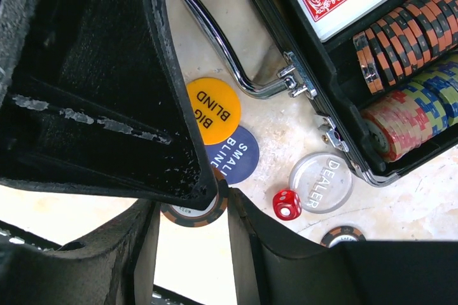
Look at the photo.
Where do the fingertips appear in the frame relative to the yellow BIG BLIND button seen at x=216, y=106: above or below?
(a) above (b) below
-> b
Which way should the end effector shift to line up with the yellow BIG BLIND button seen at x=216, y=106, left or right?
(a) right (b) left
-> a
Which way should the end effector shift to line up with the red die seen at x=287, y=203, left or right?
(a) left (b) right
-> b
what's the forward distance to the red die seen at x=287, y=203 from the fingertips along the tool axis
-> 24 mm.
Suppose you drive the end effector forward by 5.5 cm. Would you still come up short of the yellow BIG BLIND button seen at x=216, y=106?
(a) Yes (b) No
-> a
